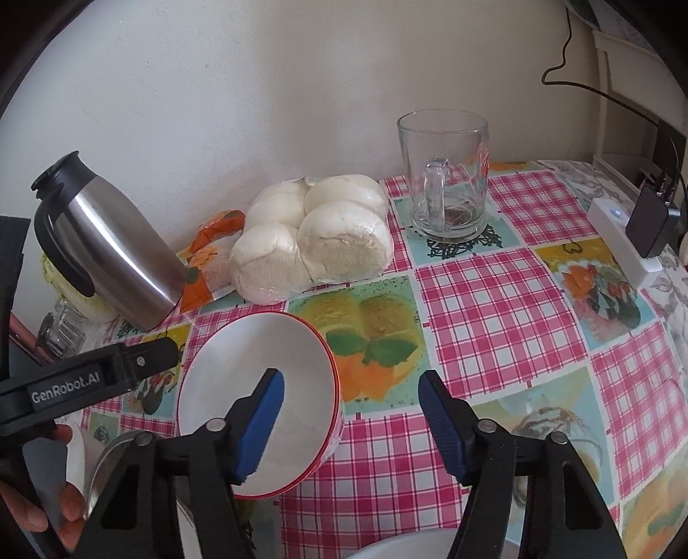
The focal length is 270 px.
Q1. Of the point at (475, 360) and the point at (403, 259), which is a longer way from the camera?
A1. the point at (403, 259)

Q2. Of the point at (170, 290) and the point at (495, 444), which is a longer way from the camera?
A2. the point at (170, 290)

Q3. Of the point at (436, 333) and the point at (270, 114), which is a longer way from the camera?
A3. the point at (270, 114)

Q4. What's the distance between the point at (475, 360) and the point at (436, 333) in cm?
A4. 3.7 centimetres

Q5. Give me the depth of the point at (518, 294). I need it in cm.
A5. 18.7 centimetres

